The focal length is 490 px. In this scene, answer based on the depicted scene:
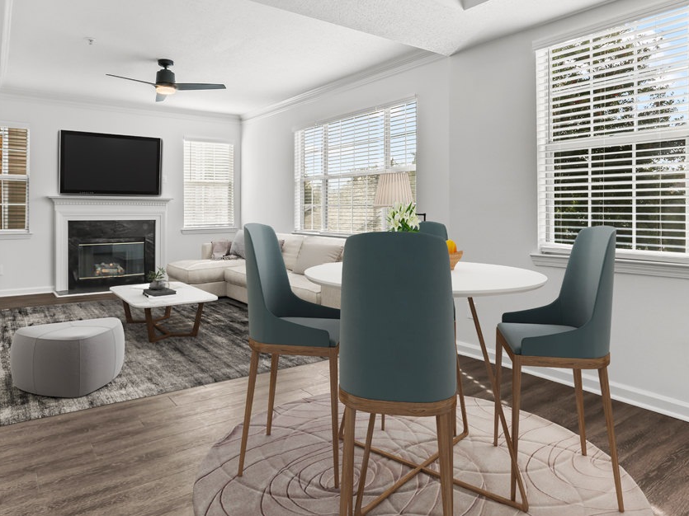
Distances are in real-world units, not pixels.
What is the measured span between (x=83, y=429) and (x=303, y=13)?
2649 millimetres

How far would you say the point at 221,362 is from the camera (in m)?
3.64

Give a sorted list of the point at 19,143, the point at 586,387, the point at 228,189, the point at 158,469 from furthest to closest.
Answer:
the point at 228,189 > the point at 19,143 > the point at 586,387 > the point at 158,469

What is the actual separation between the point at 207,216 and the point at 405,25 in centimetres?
521

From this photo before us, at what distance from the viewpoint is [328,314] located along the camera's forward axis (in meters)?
2.39

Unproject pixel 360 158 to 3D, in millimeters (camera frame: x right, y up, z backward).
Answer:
(171, 1069, -5298)

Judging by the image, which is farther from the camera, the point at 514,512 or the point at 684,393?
the point at 684,393

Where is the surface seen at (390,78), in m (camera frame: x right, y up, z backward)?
(0.46, 1.76, -4.83)

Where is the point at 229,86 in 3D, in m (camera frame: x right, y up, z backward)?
(-1.35, 2.03, -5.85)

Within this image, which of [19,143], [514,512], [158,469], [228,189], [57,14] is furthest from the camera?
[228,189]

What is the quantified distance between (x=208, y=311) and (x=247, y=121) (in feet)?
11.4

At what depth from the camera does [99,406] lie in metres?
2.79

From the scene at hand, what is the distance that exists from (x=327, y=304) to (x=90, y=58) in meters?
3.35

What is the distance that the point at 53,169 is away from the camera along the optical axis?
6514 mm

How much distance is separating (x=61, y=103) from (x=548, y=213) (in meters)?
6.21

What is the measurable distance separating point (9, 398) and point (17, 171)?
454 cm

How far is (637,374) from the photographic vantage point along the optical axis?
289cm

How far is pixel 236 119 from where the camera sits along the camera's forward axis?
25.4 feet

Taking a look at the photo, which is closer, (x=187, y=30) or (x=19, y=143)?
(x=187, y=30)

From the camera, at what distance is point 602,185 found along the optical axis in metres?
3.04

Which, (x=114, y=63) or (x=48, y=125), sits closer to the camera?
(x=114, y=63)

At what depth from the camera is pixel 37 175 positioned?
6.43 metres

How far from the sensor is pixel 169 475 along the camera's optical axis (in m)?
2.03
